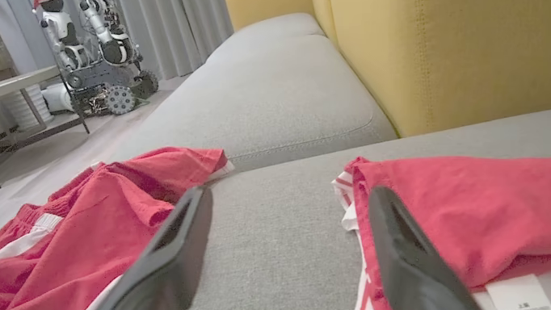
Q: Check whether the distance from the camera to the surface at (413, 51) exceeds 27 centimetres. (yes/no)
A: yes
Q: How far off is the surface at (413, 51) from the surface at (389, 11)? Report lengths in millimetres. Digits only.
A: 81
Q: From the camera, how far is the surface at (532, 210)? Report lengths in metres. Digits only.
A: 0.218
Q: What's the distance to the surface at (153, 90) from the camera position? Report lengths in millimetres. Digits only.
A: 3298
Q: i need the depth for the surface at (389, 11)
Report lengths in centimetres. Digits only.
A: 60.2
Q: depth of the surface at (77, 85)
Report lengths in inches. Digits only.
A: 120.5
